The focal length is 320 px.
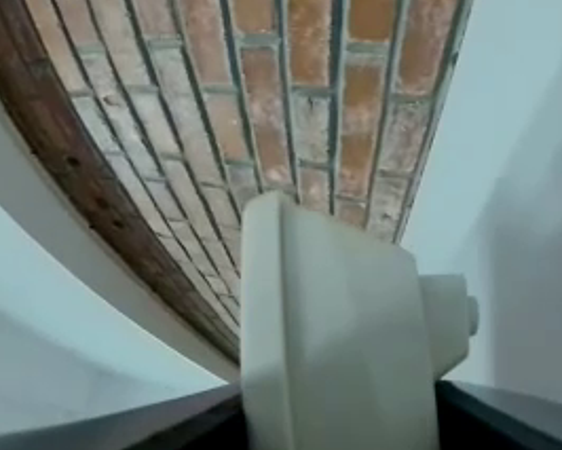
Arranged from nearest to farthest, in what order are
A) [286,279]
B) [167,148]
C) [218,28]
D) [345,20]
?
1. [286,279]
2. [345,20]
3. [218,28]
4. [167,148]

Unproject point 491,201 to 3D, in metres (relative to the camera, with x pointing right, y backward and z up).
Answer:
(0.151, -0.198, 0.017)

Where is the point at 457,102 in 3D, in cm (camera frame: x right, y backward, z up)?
(16.9, -26.7, 12.3)

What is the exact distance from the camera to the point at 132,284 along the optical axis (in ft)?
2.851

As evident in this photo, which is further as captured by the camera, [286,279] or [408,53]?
[408,53]

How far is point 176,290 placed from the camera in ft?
3.398

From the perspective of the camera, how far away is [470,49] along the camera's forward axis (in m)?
0.231

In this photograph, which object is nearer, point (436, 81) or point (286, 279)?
point (286, 279)

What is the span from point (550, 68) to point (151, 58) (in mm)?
403

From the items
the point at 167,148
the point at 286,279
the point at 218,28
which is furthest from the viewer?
the point at 167,148

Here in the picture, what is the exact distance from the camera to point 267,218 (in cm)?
8.4

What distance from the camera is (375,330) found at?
0.258 ft

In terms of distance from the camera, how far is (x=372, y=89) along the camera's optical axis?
323mm

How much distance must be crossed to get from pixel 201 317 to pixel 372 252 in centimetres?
124.5

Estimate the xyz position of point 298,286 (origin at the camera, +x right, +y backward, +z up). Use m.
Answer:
(0.004, -0.079, -0.015)

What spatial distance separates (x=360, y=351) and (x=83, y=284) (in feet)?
2.584

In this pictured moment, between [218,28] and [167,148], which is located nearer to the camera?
[218,28]

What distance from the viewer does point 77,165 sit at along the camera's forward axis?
58.8cm

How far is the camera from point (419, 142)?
0.362 m

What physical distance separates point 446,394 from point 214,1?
36.4cm

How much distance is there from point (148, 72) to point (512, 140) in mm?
407

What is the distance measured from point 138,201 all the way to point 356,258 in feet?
2.091

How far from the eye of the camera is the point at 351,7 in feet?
0.845
